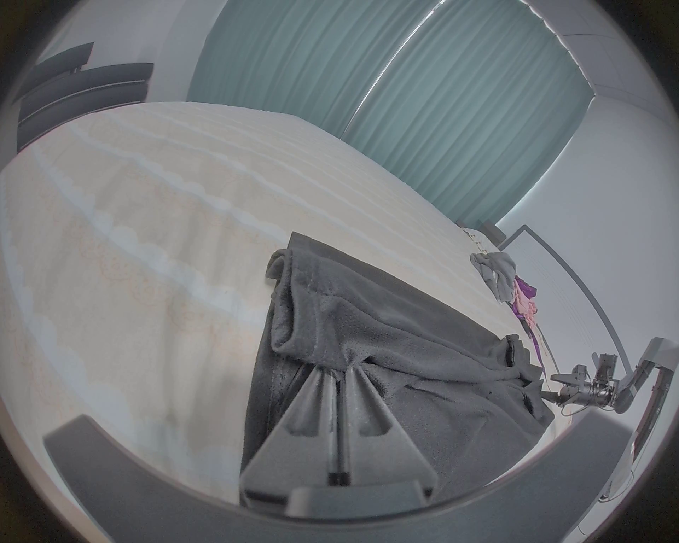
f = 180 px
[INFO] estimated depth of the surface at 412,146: 1.250 m.
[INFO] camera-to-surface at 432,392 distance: 0.113 m.
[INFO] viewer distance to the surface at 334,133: 1.276 m.
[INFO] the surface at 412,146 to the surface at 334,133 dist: 0.642 m.
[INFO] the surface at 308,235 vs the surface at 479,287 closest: The surface at 308,235.
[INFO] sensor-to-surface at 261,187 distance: 0.185 m.
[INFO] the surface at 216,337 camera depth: 0.079 m.
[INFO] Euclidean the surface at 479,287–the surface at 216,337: 0.555 m.
